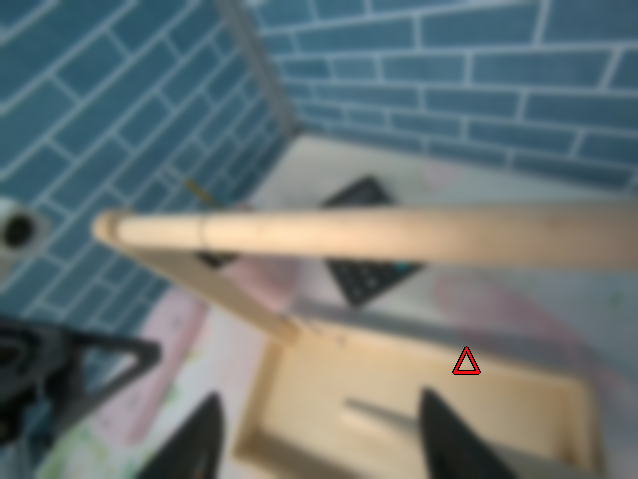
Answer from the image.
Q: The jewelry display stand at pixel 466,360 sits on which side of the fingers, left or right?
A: Right.
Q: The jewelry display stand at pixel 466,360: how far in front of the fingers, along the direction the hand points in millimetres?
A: Roughly 121 mm.
